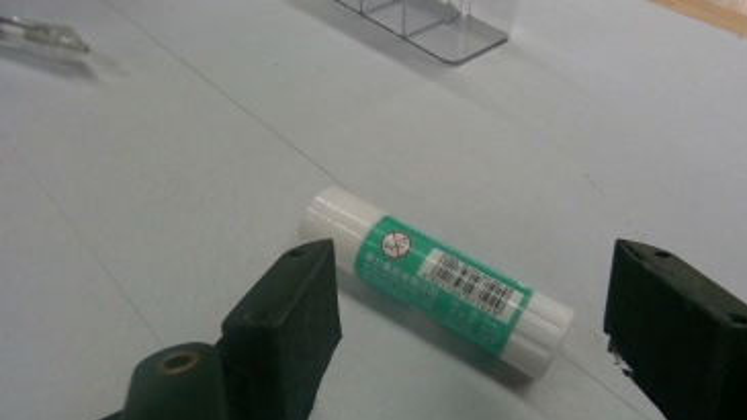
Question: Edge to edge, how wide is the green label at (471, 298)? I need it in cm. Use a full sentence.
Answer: The green label at (471, 298) is approximately 2.2 cm in width.

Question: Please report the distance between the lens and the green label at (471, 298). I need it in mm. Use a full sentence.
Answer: In this image, the depth of the green label at (471, 298) is roughly 139 mm.

